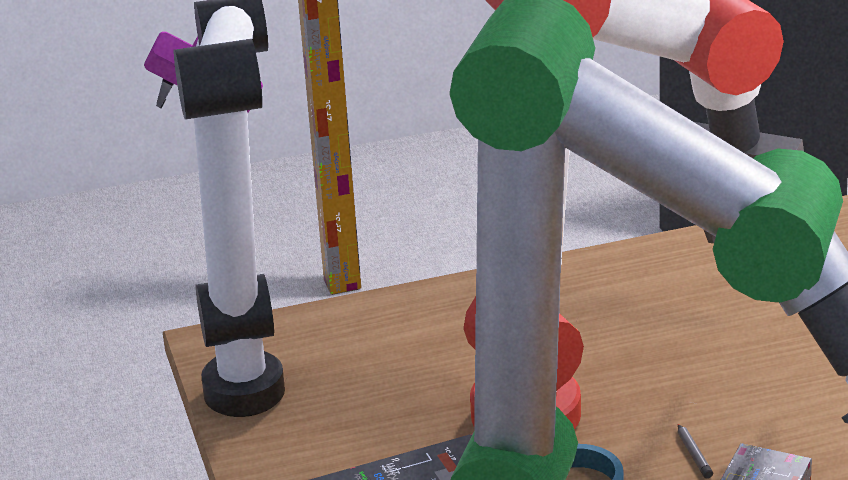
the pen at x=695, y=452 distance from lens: 223 centimeters
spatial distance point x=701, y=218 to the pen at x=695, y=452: 47 centimeters
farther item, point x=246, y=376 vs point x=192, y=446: point x=192, y=446
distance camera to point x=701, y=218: 183 centimeters
